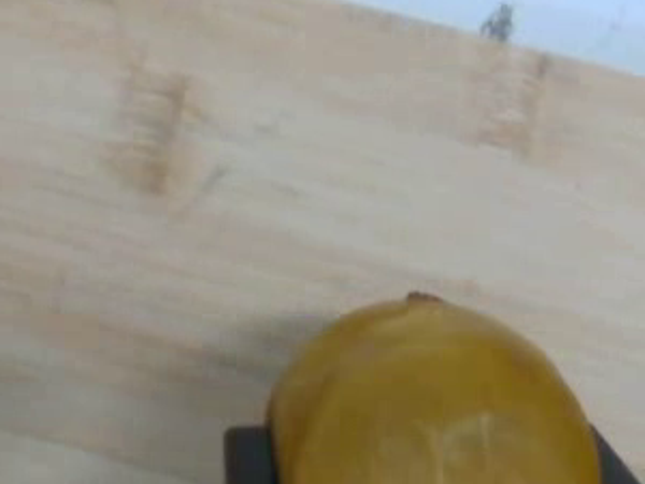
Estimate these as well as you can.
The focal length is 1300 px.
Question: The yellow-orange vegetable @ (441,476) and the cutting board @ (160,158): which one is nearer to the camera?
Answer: the yellow-orange vegetable

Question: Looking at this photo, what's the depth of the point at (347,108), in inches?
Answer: 8.4in

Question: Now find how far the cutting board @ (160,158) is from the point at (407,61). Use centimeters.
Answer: 4.3cm

